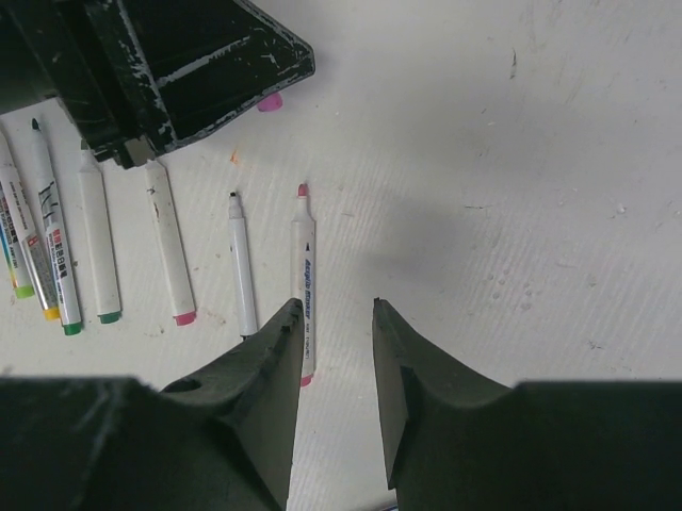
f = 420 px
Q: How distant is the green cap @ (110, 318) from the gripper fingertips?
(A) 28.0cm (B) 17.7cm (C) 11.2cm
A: B
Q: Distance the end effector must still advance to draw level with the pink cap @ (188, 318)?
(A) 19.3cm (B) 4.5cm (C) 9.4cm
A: B
